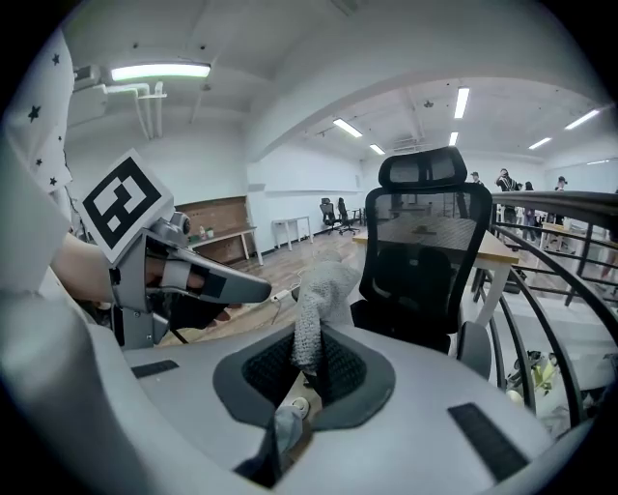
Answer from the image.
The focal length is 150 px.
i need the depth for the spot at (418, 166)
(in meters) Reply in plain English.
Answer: 0.47 m from the camera.
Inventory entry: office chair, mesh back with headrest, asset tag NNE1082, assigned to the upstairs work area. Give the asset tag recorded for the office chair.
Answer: NNE1082
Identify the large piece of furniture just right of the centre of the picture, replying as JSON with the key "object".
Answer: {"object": "black mesh office chair with a headrest"}
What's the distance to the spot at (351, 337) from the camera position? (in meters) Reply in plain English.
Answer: It's about 0.07 m away.
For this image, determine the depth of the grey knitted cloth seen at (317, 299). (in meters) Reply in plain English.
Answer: I'd estimate 0.10 m.
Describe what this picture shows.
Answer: A wide-angle view from a gripper holding a grey textured cloth in a bright, white-walled room with a black mesh office chair, tables, a black railing and a few people in the distance.
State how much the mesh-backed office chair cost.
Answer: The photo can't show what the chair cost, so I can't tell.
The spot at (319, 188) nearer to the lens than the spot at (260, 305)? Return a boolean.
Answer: false
